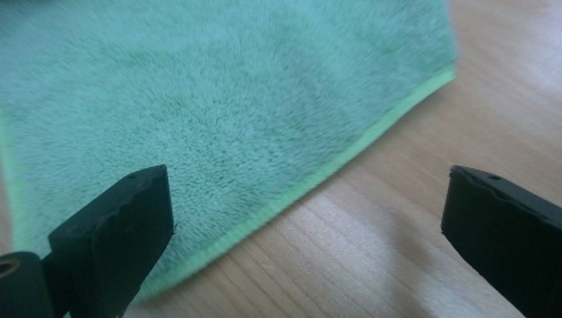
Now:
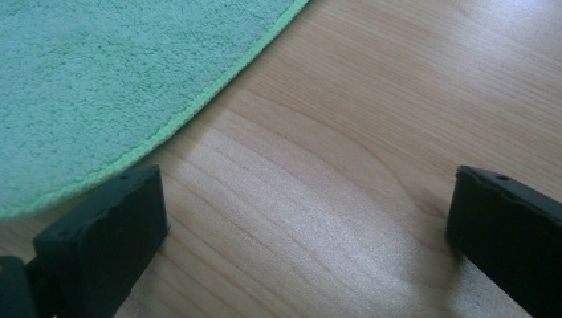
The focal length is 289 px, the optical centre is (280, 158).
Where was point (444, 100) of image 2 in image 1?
out of view
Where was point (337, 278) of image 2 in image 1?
out of view
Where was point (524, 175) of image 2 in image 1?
out of view
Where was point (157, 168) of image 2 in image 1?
on the gripper
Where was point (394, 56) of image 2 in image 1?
out of view
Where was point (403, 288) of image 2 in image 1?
out of view
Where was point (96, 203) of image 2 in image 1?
on the gripper
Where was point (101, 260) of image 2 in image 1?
on the gripper
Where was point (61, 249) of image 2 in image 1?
on the gripper
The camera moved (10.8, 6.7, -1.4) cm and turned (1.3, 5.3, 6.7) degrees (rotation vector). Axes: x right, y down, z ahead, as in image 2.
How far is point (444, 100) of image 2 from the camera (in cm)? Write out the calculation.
Same point in image 1: out of view, so can't triangulate
Estimated depth ≈ 12.0 cm
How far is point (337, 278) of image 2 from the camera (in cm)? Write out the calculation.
Same point in image 1: out of view, so can't triangulate
Estimated depth ≈ 9.1 cm
